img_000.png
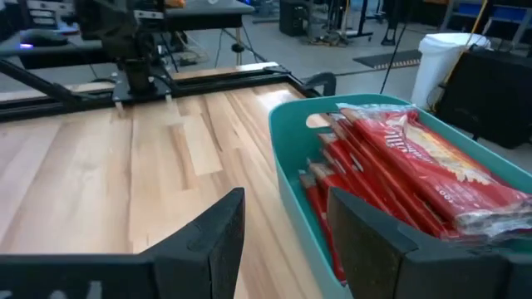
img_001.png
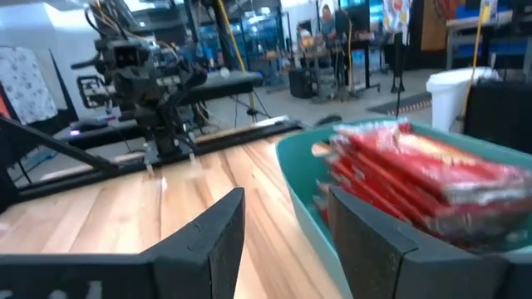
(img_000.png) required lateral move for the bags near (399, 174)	right
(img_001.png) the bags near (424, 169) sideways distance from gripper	right 0.123 meters
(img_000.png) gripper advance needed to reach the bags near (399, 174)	0.108 meters
